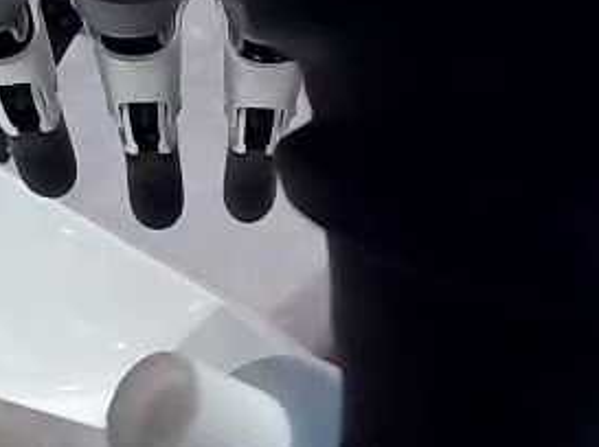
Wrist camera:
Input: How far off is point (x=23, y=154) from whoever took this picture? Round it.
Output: Somewhere near 6 inches.
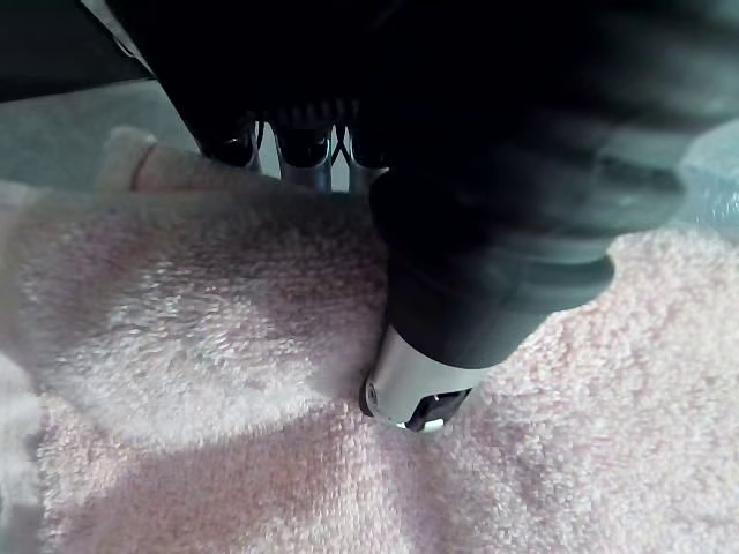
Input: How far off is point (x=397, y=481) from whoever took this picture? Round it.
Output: Somewhere near 4 inches.
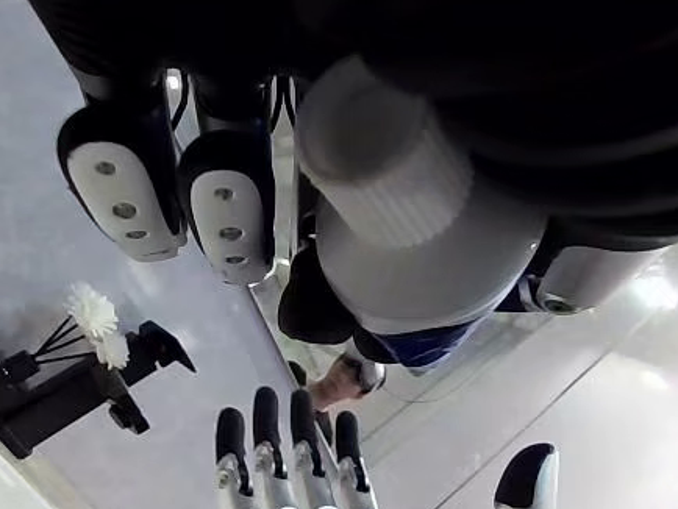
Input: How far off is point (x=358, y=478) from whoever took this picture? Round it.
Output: Somewhere near 8 inches.
